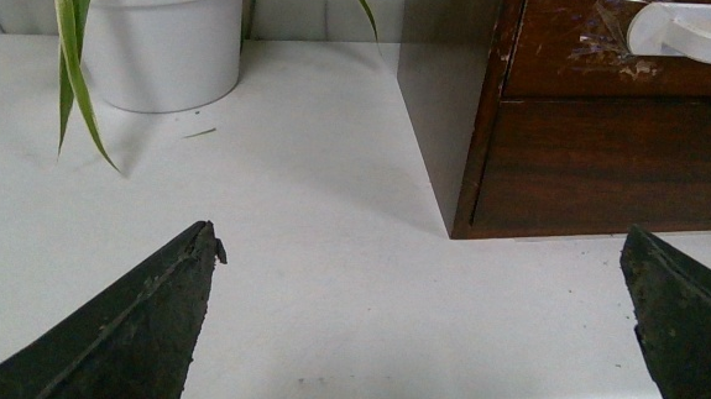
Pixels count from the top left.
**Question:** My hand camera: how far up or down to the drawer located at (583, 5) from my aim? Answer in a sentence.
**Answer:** You need 0.7 centimetres up.

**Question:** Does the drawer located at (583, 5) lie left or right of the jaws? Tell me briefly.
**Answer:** Right, judging by the image.

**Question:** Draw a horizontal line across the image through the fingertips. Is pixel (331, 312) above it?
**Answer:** No.

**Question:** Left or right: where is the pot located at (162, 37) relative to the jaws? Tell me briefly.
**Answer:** Left, no doubt.

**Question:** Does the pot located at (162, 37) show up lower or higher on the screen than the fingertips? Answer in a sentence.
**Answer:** The pot located at (162, 37) is higher in the image.

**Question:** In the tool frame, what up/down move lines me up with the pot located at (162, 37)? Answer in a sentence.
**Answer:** It's 5.5 centimetres down.

